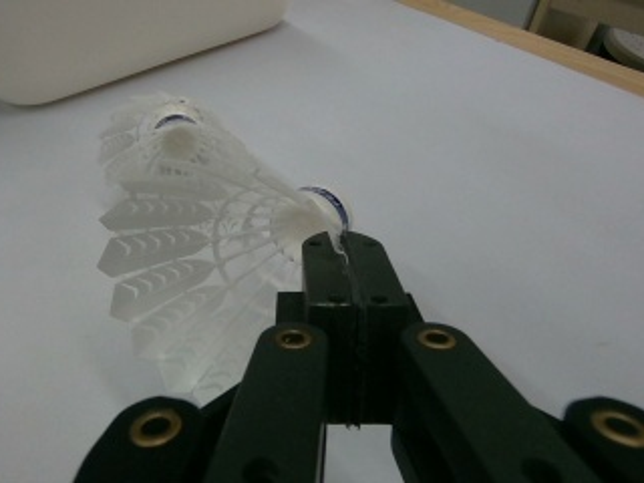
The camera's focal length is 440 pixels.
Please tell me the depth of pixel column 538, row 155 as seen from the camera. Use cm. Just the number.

26.9

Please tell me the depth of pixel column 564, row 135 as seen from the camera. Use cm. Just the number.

28.5

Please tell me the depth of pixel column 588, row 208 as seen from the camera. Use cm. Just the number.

23.9

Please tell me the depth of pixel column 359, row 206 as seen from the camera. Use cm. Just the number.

23.1

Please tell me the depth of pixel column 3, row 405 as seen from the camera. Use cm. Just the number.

14.9

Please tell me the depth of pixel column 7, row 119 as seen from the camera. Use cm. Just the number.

26.6

